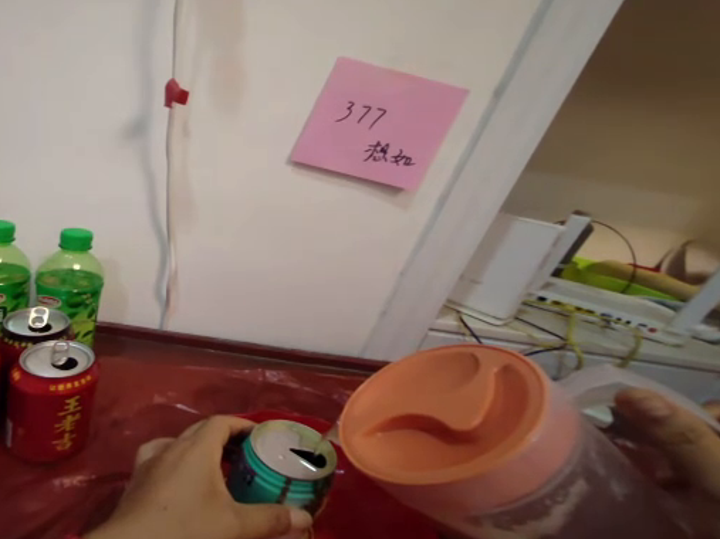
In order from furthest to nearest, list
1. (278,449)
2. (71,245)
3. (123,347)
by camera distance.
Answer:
(123,347) > (71,245) > (278,449)

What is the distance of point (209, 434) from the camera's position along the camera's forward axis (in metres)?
0.29

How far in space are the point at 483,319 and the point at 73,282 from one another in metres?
0.54

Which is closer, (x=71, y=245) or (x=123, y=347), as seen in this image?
(x=71, y=245)

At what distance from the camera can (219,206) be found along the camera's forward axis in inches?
18.74

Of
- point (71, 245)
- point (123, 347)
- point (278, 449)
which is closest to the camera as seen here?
point (278, 449)

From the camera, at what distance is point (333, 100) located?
1.493ft

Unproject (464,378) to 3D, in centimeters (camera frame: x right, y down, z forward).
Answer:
(5.2, 8.0, 29.6)

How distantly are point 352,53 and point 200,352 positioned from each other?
1.516 ft

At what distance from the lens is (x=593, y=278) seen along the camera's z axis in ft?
3.20

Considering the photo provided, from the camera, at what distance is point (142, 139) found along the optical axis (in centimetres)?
41.5

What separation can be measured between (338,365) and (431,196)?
0.30 metres

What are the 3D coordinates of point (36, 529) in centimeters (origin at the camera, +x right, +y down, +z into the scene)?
(-21.2, 23.3, 26.2)

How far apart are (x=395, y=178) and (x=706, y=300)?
1.709 feet

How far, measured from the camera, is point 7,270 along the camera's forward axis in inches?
14.62

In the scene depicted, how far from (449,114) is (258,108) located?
194 millimetres

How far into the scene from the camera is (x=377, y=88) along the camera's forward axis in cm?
46.3

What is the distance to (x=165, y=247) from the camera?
1.574ft

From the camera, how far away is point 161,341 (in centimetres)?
52.1

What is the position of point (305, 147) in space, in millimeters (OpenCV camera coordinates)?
(-59, -172, 471)

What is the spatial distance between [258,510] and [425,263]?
0.39 metres

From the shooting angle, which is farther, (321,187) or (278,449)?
(321,187)
